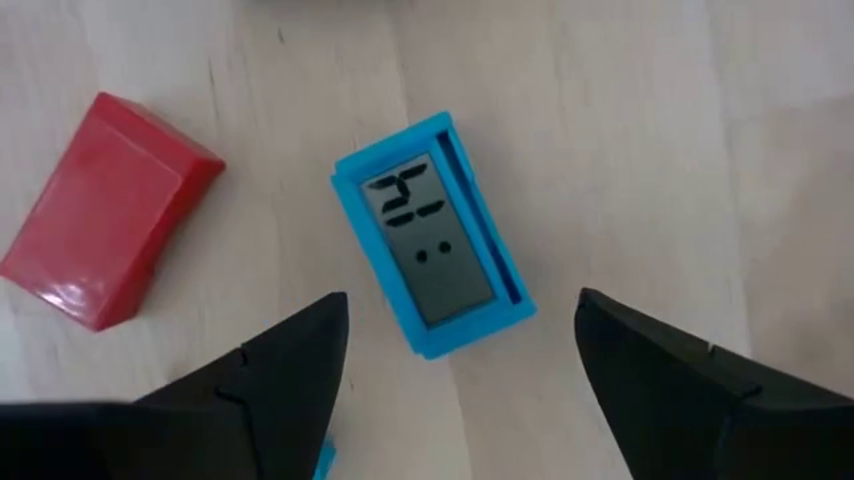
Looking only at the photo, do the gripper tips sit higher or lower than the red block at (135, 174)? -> The gripper tips are lower in the photo.
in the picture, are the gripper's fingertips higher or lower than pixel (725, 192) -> The gripper's fingertips are lower in the picture.
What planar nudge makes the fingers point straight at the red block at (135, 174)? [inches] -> Correction is 3.6 in left and 1.2 in up.
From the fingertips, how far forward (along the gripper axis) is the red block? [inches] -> Looks like 0.9 in.
